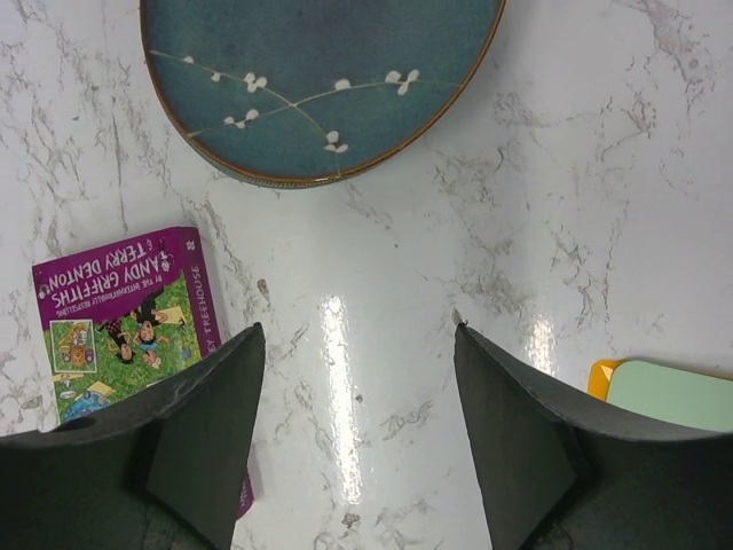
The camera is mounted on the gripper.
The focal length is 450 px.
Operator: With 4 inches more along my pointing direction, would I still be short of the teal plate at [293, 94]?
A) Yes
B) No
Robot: A)
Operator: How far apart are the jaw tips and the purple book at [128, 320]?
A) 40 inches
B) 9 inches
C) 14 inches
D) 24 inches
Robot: B)
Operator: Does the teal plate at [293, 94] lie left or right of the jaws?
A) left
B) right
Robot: A)
